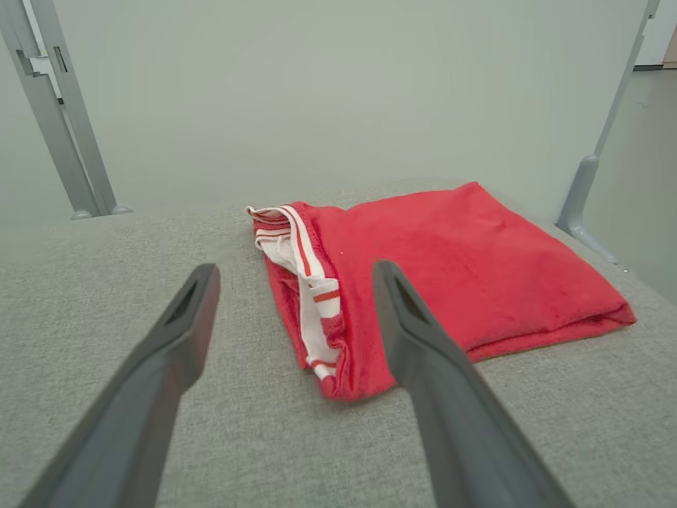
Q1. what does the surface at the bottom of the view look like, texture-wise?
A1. It's a grey, finely speckled surface that looks like woven fabric or felt.

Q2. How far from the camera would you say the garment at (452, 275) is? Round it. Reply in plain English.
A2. Somewhere near 25 centimeters.

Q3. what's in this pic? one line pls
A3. A gripper's two dark fingers open in front of a folded red cloth item on a grey surface, with a pale panel behind.

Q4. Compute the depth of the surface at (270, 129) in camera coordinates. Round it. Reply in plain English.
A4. Roughly 63 centimeters from the viewpoint.

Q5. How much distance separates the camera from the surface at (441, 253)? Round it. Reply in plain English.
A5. Somewhere near 27 centimeters.

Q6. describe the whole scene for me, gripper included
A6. A folded red piece of fabric with white and red striped trim lies on a grey textured surface, with a pale panel behind it and grey metal supports at the left and right. Two dark gripper fingers reach in from the bottom, with the right one overlapping part of the fabric.

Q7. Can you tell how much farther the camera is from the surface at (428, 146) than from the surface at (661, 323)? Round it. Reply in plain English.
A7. My estimate is 48 centimeters.

